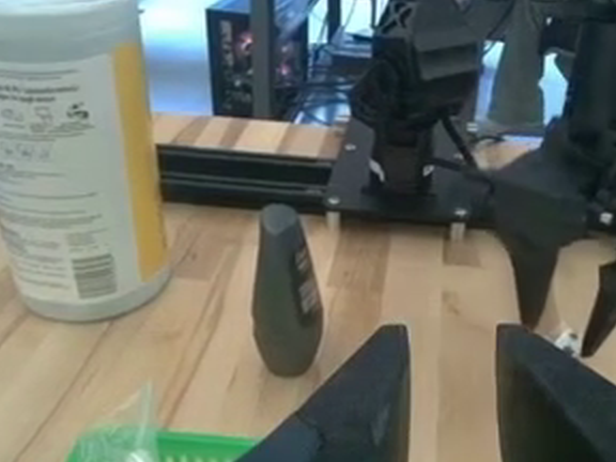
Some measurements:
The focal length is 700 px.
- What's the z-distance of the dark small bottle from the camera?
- The camera is 40.8 cm from the dark small bottle.
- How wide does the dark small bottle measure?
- I'd say 3.8 cm.
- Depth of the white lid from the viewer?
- Looks like 38.5 cm.
